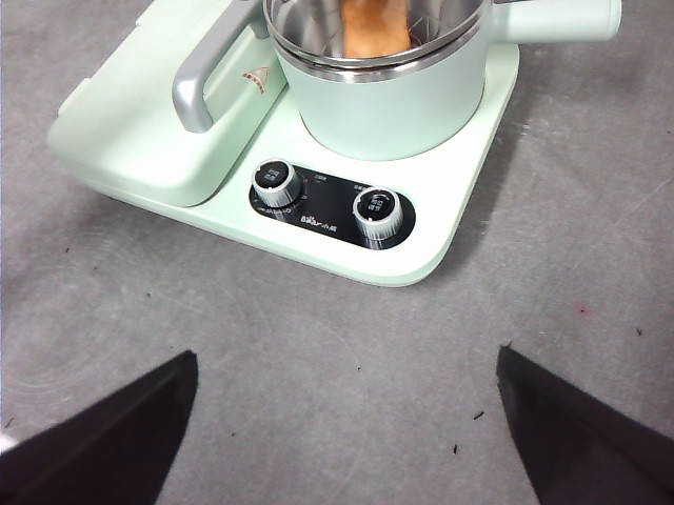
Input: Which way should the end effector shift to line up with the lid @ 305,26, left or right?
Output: Left.
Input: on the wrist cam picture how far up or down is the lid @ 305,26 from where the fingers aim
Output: 99 mm up.
